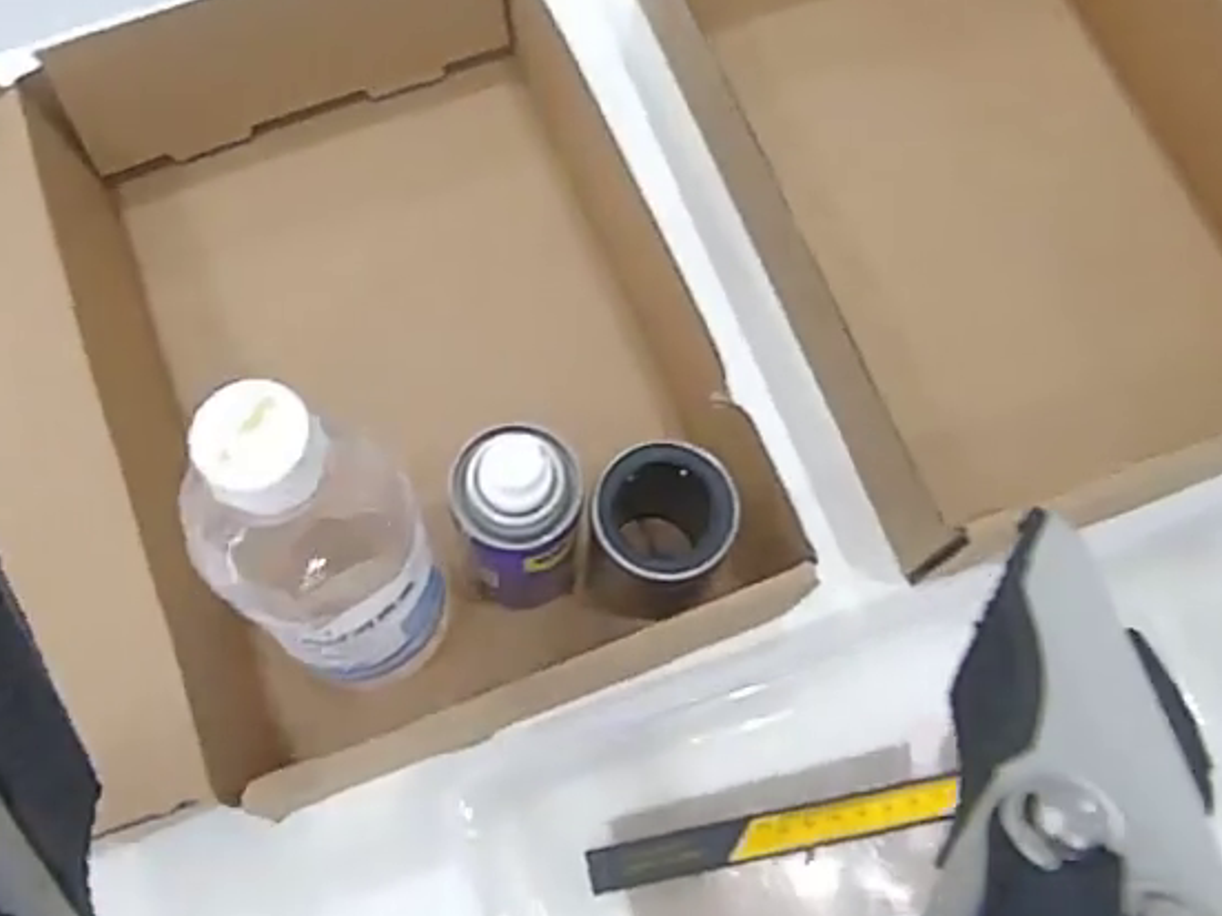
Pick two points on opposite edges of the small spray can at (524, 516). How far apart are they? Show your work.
Real size ≈ 4.0 cm
Endpoints: (453, 516), (579, 516)
Size in the image = 579 - 453 = 126 px
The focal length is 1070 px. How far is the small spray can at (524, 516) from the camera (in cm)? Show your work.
Distance from the camera = focal length * real size / size in the image = 1070 * 4.0 / 126 = 34.0 cm
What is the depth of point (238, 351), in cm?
46.4
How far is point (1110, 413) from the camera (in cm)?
44.7
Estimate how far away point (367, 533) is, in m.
0.293
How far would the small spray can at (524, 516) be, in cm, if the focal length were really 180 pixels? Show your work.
Distance from the camera = focal length * real size / size in the image = 180 * 4.0 / 126 = 5.7 cm
